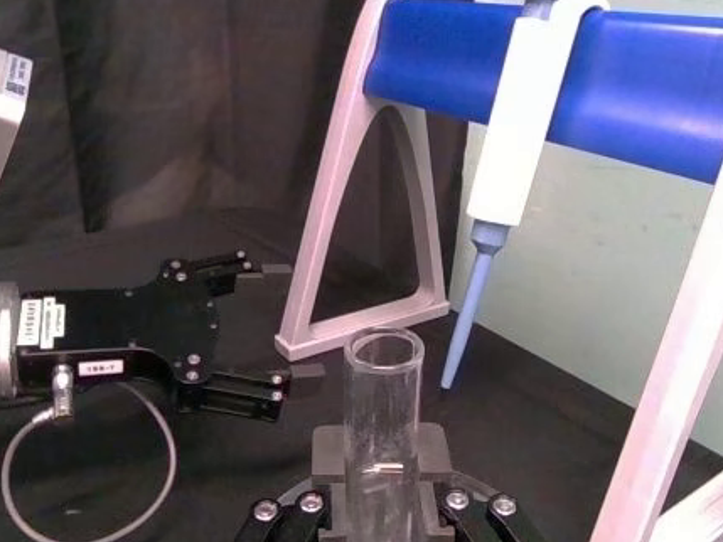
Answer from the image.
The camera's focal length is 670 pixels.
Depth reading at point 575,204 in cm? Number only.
83.2
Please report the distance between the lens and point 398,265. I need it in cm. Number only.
94.6
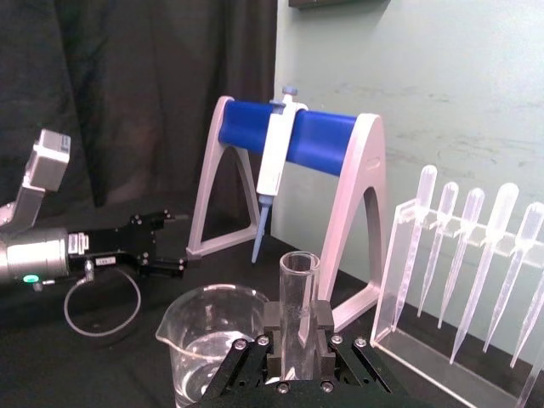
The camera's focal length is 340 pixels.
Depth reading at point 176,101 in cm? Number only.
83.9
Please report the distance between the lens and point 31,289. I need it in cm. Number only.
49.2
